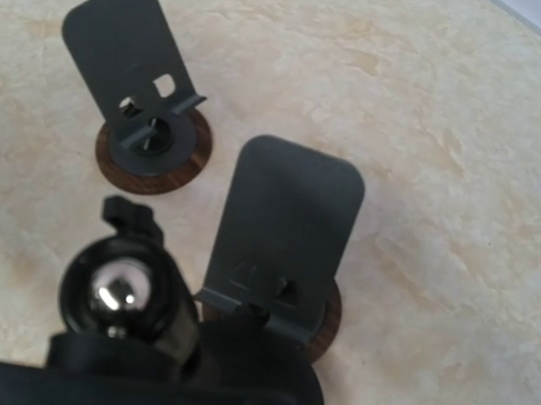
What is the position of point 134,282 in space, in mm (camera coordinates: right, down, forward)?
(-28, 16, 101)

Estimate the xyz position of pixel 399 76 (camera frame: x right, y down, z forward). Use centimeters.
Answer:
(11.9, -11.5, 45.3)

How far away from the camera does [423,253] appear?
366mm

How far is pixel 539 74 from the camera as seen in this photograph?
1.536 ft

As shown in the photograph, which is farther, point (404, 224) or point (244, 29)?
point (244, 29)

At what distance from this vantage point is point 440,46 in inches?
18.78

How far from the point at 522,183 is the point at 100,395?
1.331 feet

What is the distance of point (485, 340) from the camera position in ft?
1.10

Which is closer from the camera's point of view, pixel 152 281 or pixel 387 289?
pixel 152 281

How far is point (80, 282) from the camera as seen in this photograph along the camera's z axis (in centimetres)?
10.0

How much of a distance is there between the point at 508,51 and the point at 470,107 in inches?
3.97

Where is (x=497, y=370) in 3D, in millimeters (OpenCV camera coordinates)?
(157, 115, 325)

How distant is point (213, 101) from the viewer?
1.406 ft

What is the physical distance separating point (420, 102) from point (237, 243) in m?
0.25

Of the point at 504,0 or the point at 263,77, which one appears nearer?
the point at 263,77

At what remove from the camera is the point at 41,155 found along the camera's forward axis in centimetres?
39.5

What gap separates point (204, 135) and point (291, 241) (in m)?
0.17

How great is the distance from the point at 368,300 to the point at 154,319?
0.876 feet

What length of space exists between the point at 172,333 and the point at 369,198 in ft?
0.99

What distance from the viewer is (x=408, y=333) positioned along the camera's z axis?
336 millimetres

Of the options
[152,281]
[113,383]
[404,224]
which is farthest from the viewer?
[404,224]

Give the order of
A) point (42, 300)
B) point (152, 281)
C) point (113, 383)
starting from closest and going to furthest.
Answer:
point (113, 383) < point (152, 281) < point (42, 300)

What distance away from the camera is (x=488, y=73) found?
46.3 cm
